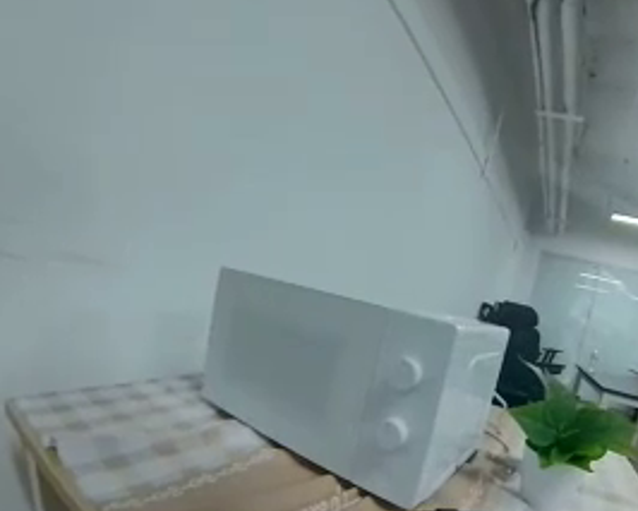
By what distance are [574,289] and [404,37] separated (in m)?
4.57

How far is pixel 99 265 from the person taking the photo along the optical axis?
2.464 feet

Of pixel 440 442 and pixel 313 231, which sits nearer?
pixel 440 442

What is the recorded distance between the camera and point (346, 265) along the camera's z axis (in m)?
1.46

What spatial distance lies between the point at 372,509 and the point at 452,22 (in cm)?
223.7

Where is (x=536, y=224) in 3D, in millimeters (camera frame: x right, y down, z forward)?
(3220, -606, 4912)

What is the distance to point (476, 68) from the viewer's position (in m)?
2.19

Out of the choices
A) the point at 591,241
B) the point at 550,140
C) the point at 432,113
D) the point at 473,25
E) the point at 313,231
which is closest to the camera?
the point at 313,231

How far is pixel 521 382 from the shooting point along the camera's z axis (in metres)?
2.06

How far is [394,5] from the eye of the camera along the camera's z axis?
1.38m

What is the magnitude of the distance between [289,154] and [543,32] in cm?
186.7

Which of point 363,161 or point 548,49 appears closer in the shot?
point 363,161

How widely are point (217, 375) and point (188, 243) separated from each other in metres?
0.39

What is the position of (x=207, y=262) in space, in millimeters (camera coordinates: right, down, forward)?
(-285, 13, 963)

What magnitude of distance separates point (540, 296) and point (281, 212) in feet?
15.88

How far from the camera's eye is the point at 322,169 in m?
1.26

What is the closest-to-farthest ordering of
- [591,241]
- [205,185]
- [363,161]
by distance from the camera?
[205,185]
[363,161]
[591,241]

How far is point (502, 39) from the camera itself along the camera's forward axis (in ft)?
8.15

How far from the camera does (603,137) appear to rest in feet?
11.87

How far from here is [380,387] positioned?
41.6 cm

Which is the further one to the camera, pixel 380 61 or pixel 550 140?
pixel 550 140

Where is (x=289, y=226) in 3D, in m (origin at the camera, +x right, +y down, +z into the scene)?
(-0.094, -0.090, 1.180)

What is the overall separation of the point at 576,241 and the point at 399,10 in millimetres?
4672
